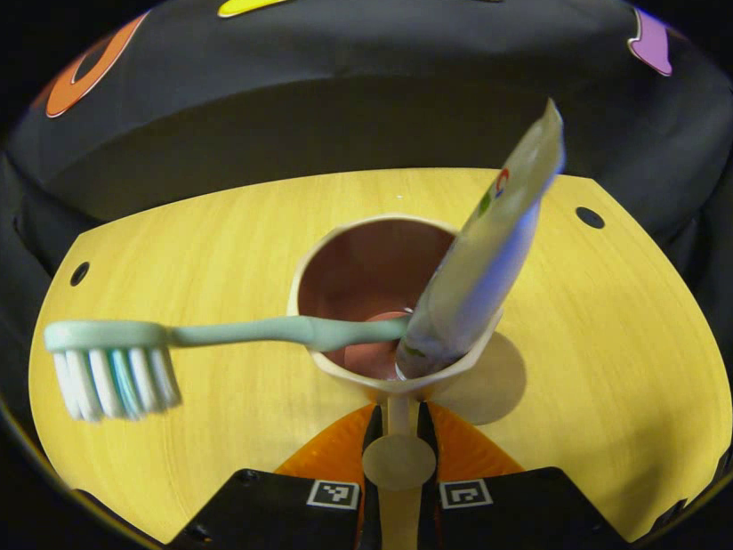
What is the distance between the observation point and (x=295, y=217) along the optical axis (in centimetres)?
34.0

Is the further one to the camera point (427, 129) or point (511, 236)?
point (427, 129)

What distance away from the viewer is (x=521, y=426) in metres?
0.165

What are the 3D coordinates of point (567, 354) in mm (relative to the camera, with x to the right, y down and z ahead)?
(178, 79, 199)

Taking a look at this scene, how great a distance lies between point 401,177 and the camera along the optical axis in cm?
38.6

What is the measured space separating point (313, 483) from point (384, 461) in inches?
1.15

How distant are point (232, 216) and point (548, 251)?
0.406 metres

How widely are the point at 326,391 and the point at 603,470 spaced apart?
0.262 meters

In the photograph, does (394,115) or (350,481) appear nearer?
(350,481)

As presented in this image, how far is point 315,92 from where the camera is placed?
0.935ft

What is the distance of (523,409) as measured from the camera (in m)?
0.174

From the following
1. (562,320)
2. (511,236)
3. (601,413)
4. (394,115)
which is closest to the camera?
(511,236)

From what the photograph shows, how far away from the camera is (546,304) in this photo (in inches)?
9.26

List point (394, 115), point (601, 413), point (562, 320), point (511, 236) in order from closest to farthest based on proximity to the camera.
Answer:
point (511, 236)
point (601, 413)
point (562, 320)
point (394, 115)

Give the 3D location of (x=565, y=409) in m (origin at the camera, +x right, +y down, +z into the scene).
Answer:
(0.161, 0.125, 0.167)

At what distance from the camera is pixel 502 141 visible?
345mm

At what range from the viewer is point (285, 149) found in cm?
36.1

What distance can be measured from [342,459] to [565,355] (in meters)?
0.220

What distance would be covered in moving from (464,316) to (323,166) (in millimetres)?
378

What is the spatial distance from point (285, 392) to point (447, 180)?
362mm

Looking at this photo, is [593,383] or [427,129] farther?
[427,129]

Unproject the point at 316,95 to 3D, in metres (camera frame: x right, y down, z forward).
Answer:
(-0.072, -0.258, 0.290)

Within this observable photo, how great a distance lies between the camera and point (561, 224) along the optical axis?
31.1 centimetres
